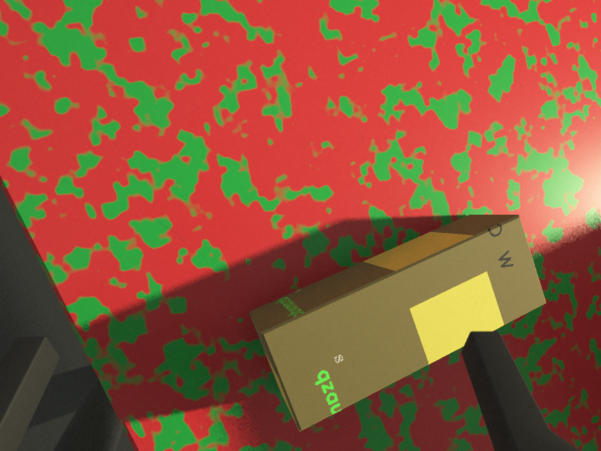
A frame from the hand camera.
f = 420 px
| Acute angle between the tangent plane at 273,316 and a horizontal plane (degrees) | 90 degrees |
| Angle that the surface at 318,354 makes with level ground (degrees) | 0 degrees |
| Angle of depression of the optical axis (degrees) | 76 degrees |
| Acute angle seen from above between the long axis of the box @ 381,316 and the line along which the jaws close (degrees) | 20 degrees |
